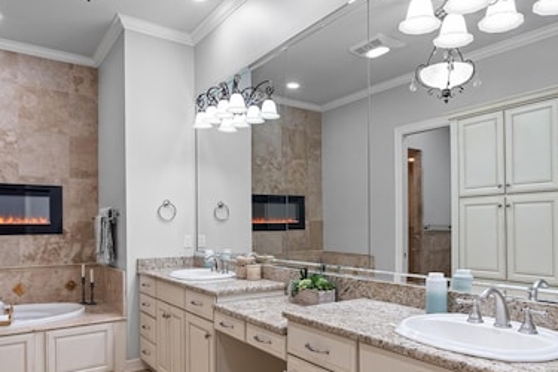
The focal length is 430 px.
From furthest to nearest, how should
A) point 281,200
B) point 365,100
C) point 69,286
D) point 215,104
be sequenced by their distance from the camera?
point 69,286
point 215,104
point 281,200
point 365,100

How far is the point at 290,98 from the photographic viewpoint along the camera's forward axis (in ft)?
9.79

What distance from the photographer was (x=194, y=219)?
398 cm

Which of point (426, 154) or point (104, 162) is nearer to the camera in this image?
point (426, 154)

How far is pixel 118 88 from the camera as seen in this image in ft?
13.0

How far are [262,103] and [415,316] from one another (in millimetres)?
2018

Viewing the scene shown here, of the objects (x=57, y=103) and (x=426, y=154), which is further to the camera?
(x=57, y=103)

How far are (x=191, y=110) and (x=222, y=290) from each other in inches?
82.2

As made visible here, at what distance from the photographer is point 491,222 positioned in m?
1.74

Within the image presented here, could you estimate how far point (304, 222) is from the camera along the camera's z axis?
2.86 metres

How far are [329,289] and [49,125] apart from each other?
3.52 metres

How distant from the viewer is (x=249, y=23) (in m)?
3.33

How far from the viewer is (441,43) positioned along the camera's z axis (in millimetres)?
1881

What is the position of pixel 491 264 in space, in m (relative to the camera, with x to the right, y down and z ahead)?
(0.89, 0.33, 1.73)

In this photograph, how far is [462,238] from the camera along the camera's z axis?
185 cm

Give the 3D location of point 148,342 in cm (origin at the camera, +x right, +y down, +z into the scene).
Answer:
(-108, 131, 348)

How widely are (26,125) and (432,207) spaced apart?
4.00m

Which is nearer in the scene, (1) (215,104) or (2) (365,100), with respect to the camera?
(2) (365,100)

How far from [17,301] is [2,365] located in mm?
1044

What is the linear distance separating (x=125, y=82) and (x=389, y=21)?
238 cm

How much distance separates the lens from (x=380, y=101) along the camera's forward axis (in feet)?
7.62

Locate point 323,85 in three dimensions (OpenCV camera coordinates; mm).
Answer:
(283, -614, 2720)

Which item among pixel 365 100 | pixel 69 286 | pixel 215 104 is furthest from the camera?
pixel 69 286
